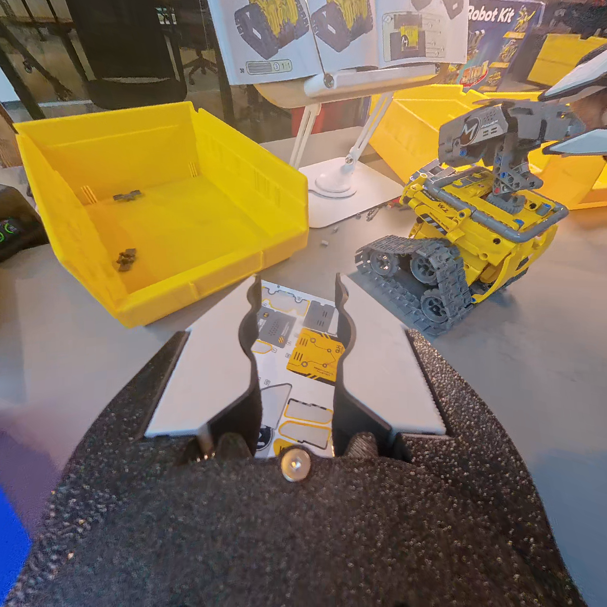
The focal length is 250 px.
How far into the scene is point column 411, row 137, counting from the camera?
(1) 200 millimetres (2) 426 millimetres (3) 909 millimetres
2
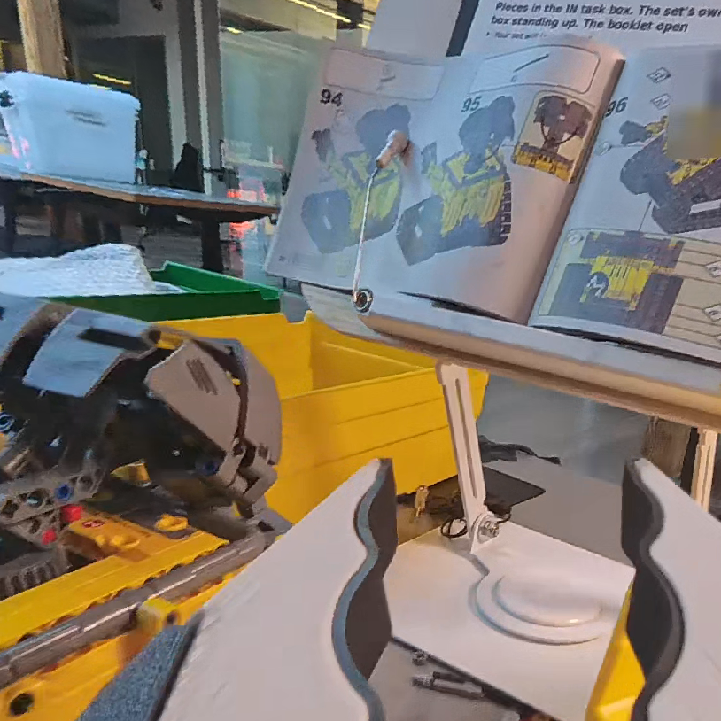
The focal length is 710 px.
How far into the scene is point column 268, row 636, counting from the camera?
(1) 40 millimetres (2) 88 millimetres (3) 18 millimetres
2
